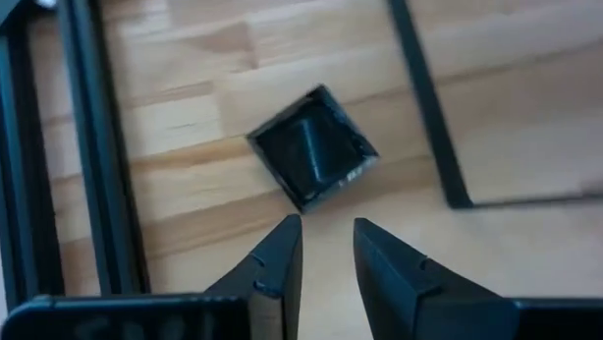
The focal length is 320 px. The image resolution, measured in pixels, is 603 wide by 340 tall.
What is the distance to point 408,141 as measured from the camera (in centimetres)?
22.0

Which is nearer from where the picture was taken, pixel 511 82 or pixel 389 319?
pixel 389 319

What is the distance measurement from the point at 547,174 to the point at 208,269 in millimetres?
239

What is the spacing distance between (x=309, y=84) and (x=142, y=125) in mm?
120

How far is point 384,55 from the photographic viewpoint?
0.751 feet

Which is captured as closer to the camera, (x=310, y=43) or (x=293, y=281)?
(x=293, y=281)

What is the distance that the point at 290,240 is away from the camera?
8.4cm

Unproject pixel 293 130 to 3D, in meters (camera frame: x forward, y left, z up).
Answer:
(0.214, 0.006, 0.027)

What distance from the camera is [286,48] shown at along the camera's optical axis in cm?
23.0

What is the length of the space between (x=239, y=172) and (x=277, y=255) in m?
0.148

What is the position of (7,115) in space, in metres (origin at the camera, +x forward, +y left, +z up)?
(0.204, 0.190, 0.035)

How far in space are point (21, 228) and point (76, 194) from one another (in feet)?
0.115

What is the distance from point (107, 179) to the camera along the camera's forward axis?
19.8cm

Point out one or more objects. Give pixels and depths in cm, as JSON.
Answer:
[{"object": "small square plate", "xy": [314, 146], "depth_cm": 21.3}]

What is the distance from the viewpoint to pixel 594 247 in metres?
0.209

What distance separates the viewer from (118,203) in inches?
7.78

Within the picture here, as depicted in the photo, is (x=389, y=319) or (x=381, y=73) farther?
(x=381, y=73)

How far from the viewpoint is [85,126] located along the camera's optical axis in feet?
0.661
